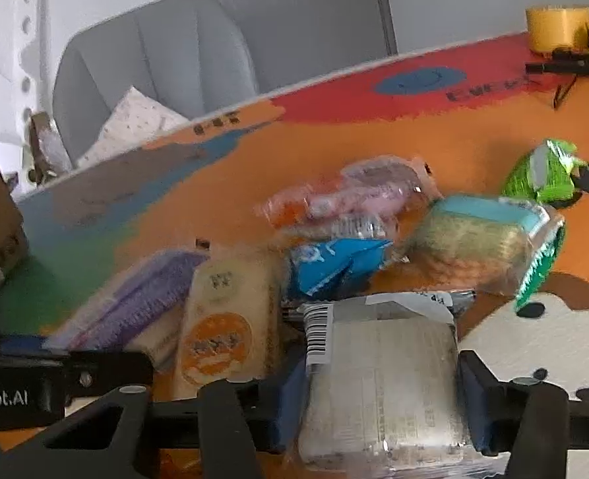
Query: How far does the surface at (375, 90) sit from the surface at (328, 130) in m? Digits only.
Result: 0.101
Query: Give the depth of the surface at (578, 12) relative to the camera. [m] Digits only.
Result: 0.430
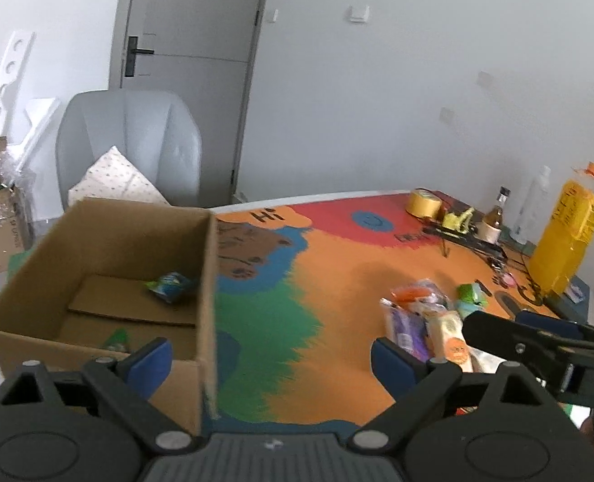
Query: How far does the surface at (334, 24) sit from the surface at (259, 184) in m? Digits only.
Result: 1.050
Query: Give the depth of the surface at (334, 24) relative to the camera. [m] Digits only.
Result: 1.346
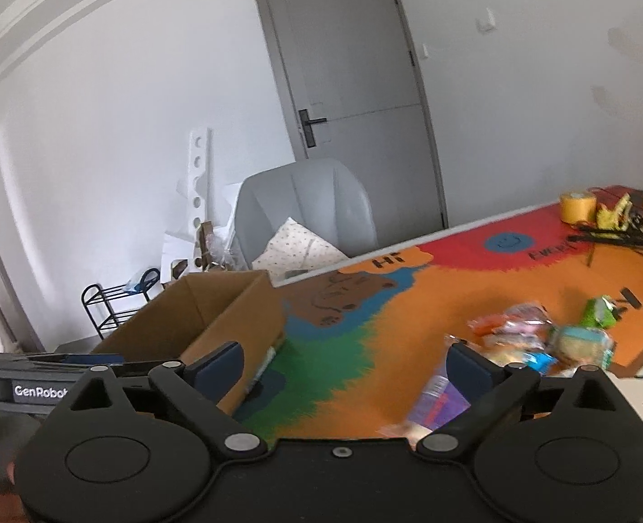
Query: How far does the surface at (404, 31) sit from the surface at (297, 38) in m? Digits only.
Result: 0.662
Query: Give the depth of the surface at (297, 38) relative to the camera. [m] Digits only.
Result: 1.667
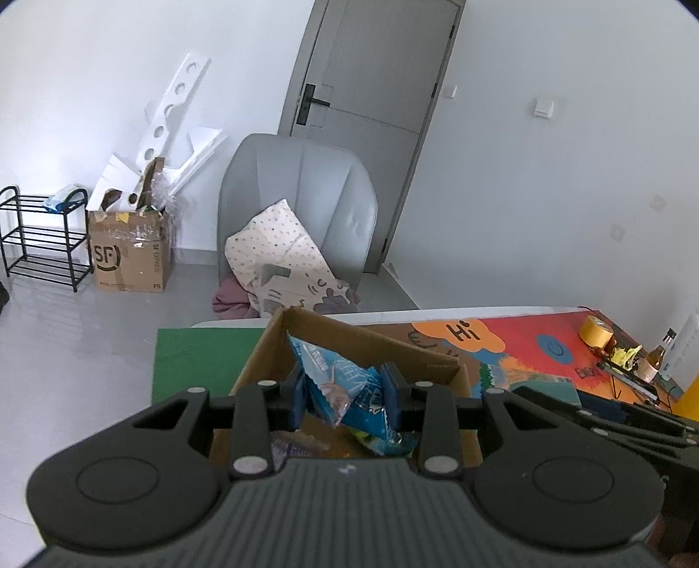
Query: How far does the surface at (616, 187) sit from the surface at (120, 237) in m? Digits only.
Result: 2.020
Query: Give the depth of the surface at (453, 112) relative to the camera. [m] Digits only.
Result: 1.553
